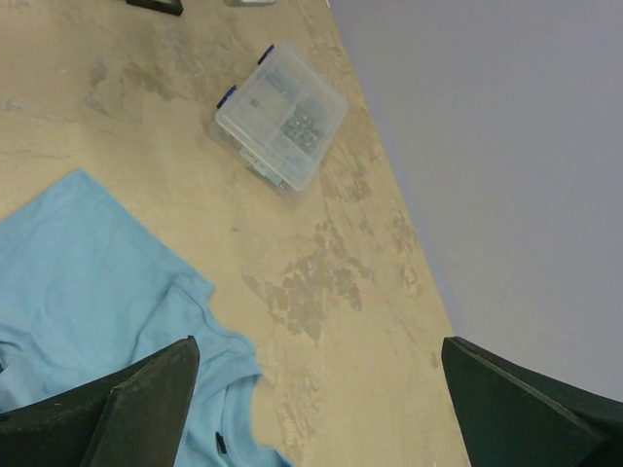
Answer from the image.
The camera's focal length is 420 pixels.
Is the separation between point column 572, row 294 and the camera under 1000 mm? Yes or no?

yes

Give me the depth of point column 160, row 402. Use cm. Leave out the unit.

10.9

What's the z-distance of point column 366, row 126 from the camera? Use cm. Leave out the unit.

72.2

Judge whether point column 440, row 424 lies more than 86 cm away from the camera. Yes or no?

no

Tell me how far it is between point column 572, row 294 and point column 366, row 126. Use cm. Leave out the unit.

40.6

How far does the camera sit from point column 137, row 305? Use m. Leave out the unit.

0.384

